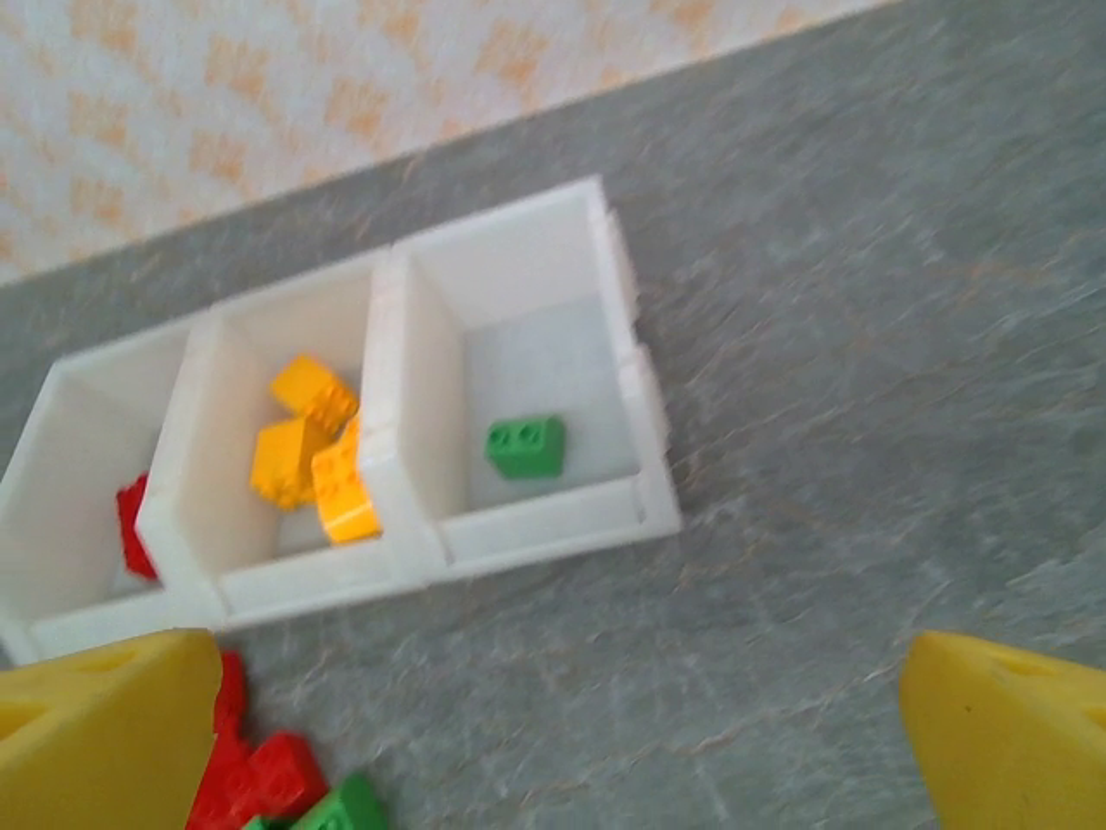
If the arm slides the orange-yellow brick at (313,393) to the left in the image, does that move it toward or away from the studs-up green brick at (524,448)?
Away from
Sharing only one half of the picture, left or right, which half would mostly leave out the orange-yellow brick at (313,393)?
Right
